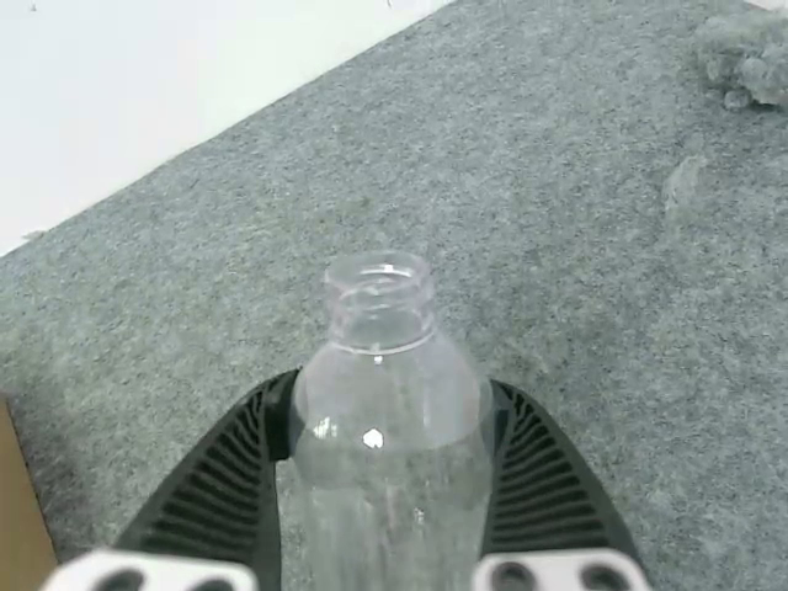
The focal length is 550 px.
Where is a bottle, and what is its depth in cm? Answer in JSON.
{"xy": [392, 409], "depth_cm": 11.2}
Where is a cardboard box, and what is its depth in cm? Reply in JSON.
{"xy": [28, 560], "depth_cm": 23.9}
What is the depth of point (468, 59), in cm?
39.0
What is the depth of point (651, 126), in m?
0.318
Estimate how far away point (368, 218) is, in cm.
33.3
